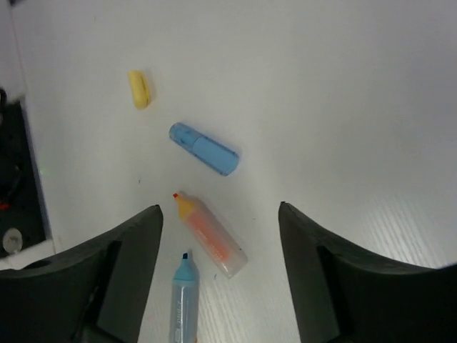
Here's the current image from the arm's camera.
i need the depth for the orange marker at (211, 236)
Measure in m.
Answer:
0.280
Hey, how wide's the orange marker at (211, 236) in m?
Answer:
0.028
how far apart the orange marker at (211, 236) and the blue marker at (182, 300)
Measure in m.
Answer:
0.069
